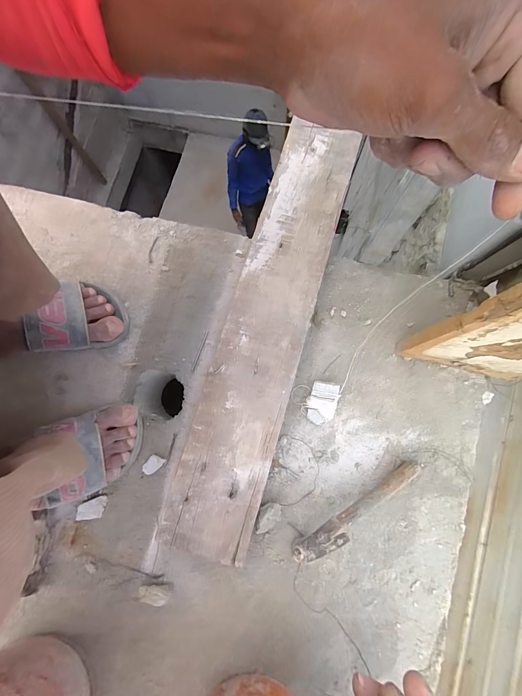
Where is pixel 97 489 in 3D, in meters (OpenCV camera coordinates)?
(-0.229, 0.198, 0.457)

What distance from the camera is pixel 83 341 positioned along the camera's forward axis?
48.1 cm

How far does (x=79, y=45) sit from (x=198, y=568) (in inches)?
21.86

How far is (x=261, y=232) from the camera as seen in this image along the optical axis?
1.602 feet

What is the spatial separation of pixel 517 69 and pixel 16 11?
0.260 metres

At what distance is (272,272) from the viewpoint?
1.559 ft

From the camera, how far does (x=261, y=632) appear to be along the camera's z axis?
1.449 feet

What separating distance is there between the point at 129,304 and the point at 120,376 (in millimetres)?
116

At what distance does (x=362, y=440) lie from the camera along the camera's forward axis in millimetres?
491

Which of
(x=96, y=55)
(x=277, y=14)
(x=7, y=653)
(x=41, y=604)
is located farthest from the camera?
(x=41, y=604)

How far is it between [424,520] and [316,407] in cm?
22.0

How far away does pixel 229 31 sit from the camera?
0.161 meters

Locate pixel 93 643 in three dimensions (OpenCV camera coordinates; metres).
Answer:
(-0.229, 0.403, 0.446)

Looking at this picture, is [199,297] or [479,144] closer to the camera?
[479,144]

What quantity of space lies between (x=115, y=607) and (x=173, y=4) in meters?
0.624

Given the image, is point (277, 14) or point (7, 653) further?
point (7, 653)

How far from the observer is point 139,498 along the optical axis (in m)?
0.482

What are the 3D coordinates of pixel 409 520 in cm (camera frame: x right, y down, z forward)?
(21.3, 24.7, 46.7)

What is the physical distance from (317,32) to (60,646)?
2.195 feet

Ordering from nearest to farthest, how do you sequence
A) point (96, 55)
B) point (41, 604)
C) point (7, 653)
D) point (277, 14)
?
point (277, 14) → point (96, 55) → point (7, 653) → point (41, 604)

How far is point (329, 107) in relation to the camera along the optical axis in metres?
0.157

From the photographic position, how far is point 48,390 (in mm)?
507
